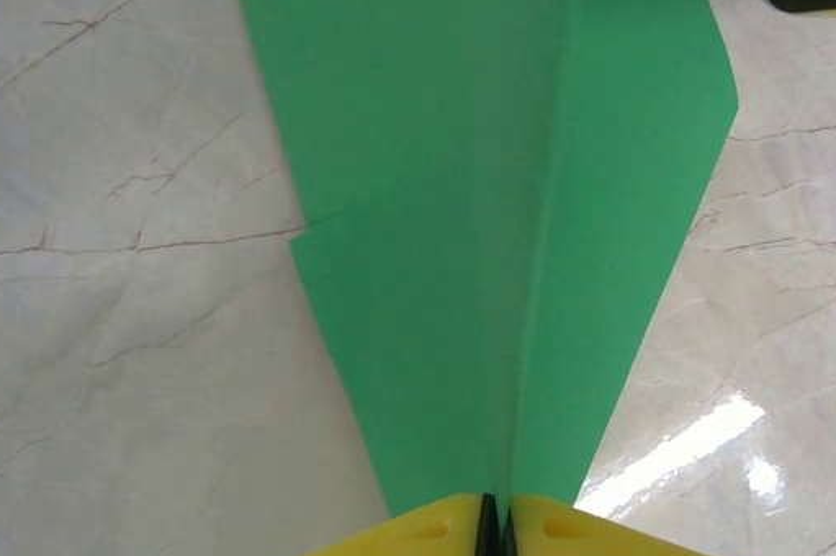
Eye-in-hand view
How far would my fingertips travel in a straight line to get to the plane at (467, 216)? 6cm
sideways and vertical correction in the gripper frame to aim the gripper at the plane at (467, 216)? 1cm to the left, 3cm up
